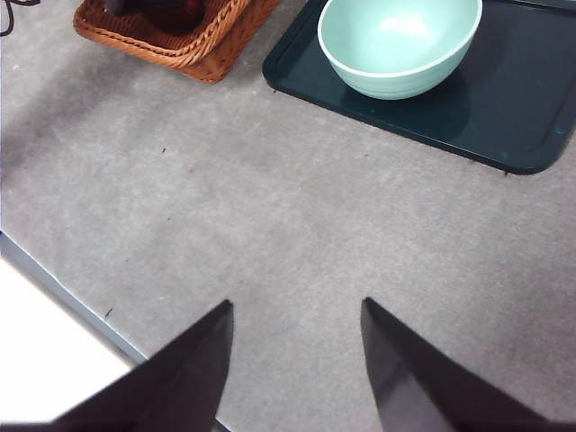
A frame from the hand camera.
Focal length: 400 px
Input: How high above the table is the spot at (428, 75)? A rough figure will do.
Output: About 5 centimetres.
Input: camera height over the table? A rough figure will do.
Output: About 29 centimetres.
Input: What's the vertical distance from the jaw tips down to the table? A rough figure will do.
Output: About 17 centimetres.
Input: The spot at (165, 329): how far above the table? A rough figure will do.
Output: About 0 centimetres.
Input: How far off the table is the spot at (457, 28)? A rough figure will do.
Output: About 4 centimetres.
